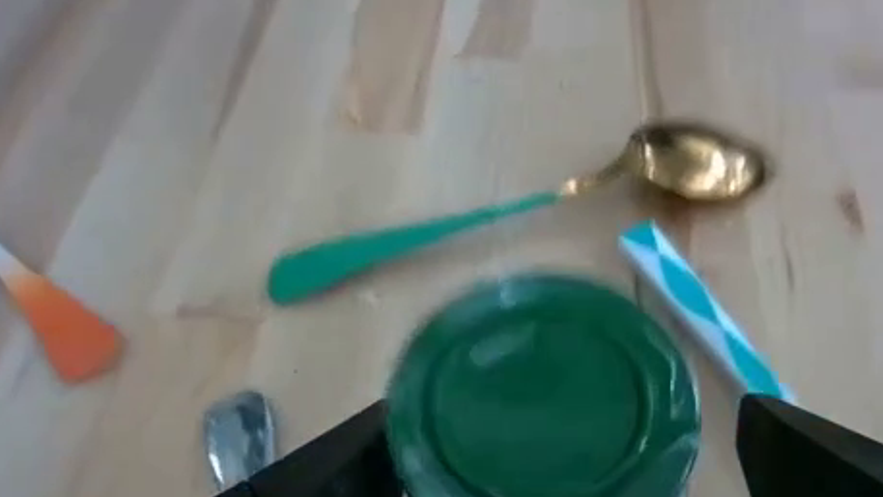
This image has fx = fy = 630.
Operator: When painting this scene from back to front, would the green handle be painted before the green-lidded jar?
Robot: Yes.
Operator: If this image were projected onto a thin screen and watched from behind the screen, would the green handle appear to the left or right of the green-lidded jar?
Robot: Right.
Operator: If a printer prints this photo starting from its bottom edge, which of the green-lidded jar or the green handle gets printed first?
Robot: The green-lidded jar.
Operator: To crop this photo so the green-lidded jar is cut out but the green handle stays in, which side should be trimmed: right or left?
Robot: Right.
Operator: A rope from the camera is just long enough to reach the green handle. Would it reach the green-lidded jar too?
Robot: Yes.
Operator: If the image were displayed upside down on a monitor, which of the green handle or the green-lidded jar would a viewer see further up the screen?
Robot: The green-lidded jar.
